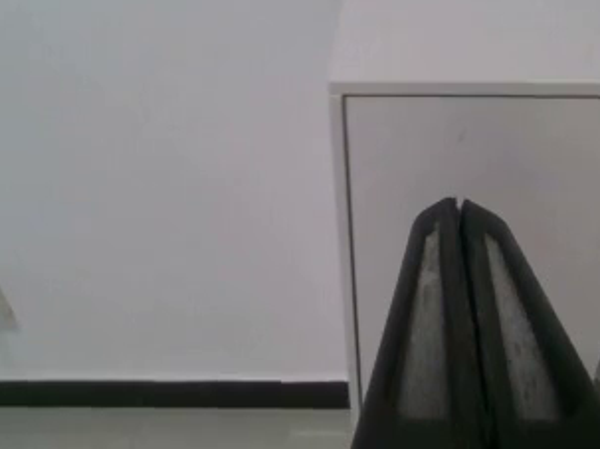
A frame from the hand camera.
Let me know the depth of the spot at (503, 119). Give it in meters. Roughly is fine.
0.48 m

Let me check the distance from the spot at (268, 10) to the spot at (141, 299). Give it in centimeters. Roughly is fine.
54 cm

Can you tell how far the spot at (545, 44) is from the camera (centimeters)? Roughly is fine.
51 cm

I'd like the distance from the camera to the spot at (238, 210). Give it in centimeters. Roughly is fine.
96 cm

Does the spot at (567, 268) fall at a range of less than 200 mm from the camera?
No

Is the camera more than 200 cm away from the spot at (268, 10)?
No

